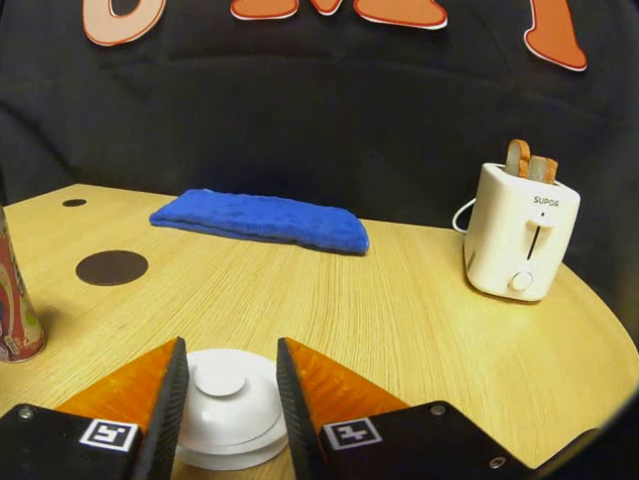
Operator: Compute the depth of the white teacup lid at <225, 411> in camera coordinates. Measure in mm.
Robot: About 123 millimeters.
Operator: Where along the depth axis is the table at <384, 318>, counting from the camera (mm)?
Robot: Maybe 338 millimeters.
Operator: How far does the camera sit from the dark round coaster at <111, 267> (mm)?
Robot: Maybe 353 millimeters.
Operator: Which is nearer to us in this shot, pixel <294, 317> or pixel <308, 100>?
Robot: It's pixel <294, 317>.
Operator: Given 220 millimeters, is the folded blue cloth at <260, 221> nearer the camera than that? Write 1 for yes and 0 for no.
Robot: 0
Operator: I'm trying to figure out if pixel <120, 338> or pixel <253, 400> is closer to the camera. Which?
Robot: It's pixel <253, 400>.
